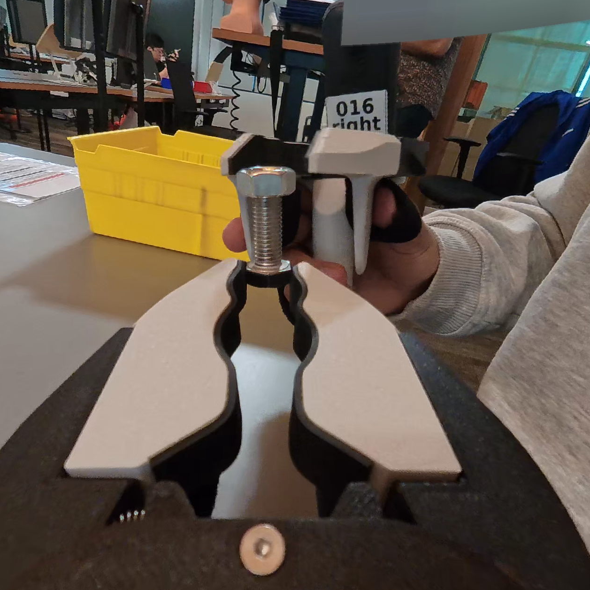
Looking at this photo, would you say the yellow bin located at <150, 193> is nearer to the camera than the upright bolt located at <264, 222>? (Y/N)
N.
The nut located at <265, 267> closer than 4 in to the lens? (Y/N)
N.
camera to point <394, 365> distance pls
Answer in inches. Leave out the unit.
3.4
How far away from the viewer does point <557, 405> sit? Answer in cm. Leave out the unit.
22.1
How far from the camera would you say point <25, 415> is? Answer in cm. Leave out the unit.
20.1
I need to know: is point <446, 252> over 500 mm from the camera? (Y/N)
N.
